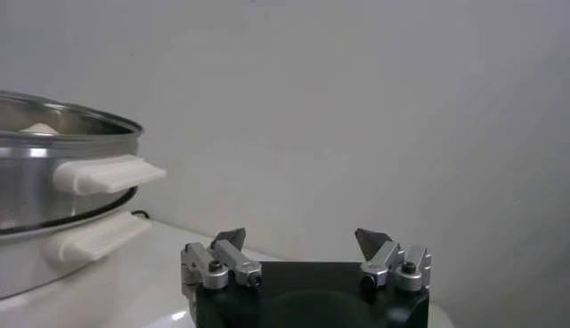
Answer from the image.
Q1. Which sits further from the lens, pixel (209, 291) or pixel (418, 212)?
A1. pixel (418, 212)

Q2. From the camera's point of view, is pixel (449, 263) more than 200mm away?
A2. yep

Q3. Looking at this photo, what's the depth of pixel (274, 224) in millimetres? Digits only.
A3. 576

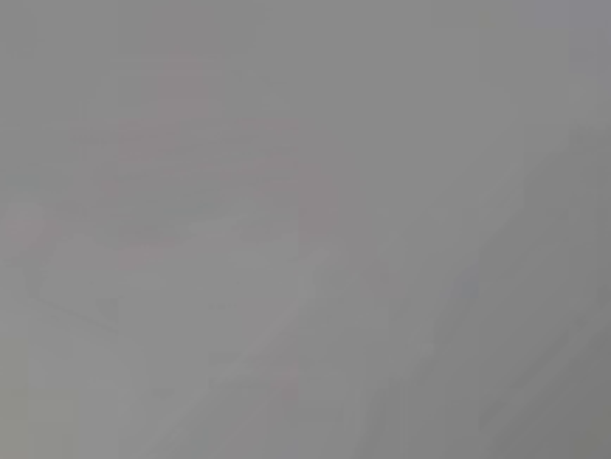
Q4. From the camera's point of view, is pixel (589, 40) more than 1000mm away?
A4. nope

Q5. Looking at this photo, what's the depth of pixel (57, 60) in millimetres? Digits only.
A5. 544

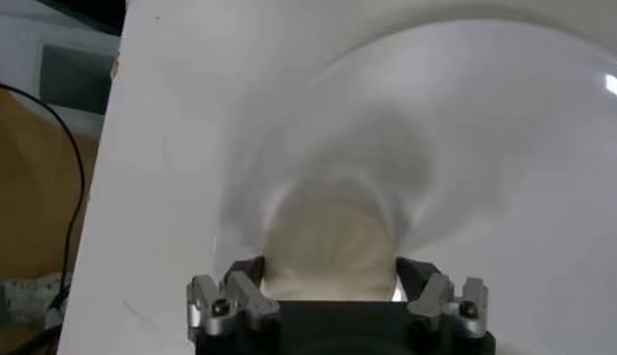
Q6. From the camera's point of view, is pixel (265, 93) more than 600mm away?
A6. nope

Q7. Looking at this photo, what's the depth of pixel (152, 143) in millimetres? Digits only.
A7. 259

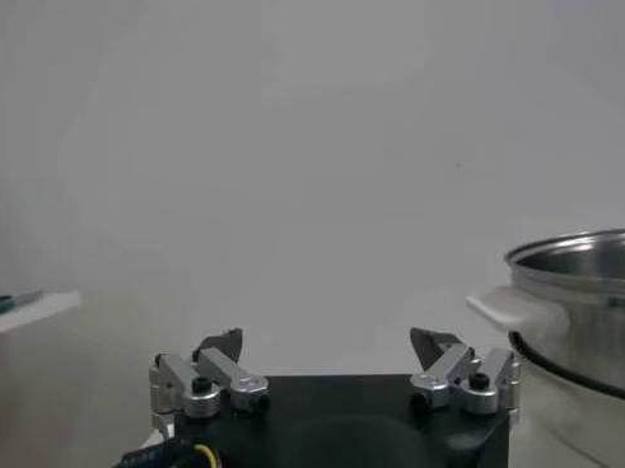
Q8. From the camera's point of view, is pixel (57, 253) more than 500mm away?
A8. yep

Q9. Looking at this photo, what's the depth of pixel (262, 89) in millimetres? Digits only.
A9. 635

